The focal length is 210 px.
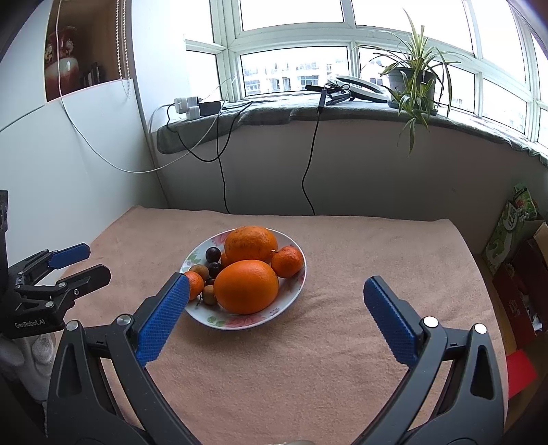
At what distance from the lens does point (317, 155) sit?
1.552ft

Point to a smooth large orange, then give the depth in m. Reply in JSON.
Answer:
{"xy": [247, 287], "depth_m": 0.213}

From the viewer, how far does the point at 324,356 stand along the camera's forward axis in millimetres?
187

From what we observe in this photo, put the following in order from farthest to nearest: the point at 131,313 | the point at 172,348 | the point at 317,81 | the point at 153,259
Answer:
the point at 317,81, the point at 153,259, the point at 131,313, the point at 172,348

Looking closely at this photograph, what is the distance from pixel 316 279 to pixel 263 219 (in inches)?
7.03

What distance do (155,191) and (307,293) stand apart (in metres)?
0.611

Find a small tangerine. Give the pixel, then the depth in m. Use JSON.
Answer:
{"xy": [288, 262], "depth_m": 0.245}

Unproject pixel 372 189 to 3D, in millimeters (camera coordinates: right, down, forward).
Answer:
(242, -68, 483)

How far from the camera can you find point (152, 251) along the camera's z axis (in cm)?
36.7

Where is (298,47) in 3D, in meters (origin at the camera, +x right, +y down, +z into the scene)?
(0.131, -0.955, 0.901)

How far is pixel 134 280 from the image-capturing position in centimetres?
30.4

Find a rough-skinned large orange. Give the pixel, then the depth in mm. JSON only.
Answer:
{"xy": [250, 242], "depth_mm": 258}

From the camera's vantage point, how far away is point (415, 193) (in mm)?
460

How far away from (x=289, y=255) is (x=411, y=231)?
24.8cm

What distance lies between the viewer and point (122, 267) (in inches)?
13.05

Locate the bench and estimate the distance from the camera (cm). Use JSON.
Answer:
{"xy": [308, 377], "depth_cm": 16.9}

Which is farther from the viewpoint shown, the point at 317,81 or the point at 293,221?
the point at 317,81

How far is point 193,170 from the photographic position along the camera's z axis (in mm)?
577

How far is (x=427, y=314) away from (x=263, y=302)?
21.2 centimetres

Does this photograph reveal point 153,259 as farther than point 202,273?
Yes

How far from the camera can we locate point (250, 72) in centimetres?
106.0
